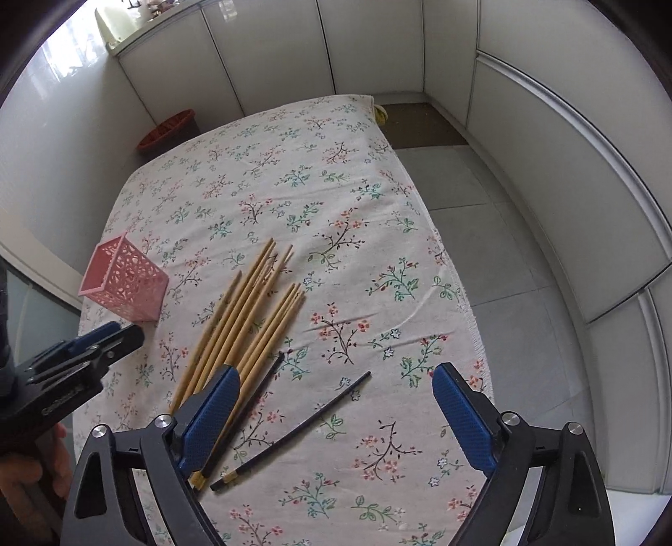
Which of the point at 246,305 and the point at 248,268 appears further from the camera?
the point at 248,268

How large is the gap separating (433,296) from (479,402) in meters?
0.163

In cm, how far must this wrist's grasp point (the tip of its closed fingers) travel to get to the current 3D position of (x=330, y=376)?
9.4

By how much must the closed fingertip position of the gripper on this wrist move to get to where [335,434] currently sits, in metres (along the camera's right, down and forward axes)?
(-0.003, 0.079, 0.065)

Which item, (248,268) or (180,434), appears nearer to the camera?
(180,434)

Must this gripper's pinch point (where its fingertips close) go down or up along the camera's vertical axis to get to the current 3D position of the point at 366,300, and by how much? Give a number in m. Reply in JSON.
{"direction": "up", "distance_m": 0.031}

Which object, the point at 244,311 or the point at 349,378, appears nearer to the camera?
the point at 349,378

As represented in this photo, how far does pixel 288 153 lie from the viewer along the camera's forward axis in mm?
362

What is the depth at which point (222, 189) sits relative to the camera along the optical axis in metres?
0.354

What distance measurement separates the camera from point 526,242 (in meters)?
0.577

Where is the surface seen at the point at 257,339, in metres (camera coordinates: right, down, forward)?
(-0.077, 0.043, 0.240)

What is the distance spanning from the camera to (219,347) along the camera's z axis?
23.9cm

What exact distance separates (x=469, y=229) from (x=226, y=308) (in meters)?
0.624

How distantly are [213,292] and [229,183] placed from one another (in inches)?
7.60

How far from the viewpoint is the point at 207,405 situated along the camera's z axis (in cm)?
8.2

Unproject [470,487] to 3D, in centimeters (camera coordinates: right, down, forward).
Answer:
(11.3, 16.3, 15.2)

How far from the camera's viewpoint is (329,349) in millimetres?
227

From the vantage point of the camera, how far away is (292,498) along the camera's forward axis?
173mm

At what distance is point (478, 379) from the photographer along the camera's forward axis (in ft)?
0.634

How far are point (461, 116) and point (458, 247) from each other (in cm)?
53.8

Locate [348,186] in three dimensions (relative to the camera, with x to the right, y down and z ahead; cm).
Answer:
(1.4, -13.9, 31.0)

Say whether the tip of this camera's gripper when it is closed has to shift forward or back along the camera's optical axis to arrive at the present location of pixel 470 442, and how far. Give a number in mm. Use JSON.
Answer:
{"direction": "back", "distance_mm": 58}

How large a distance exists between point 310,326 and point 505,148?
73.5 centimetres

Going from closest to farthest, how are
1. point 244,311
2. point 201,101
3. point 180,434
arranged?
point 180,434 < point 244,311 < point 201,101

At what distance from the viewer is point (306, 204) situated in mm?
309

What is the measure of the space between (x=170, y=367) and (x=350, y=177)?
324 mm

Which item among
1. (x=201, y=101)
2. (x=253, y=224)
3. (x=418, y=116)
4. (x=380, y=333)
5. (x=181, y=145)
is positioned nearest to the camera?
(x=380, y=333)
